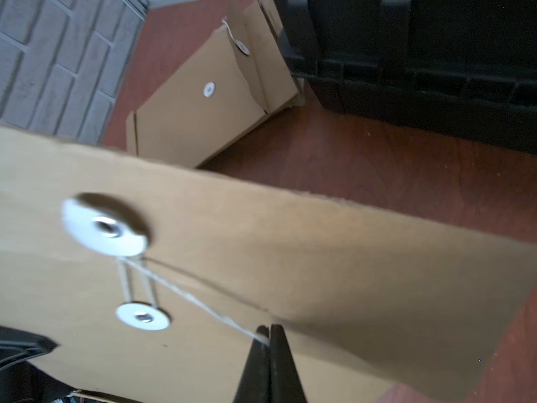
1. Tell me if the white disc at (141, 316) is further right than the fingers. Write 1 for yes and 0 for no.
0
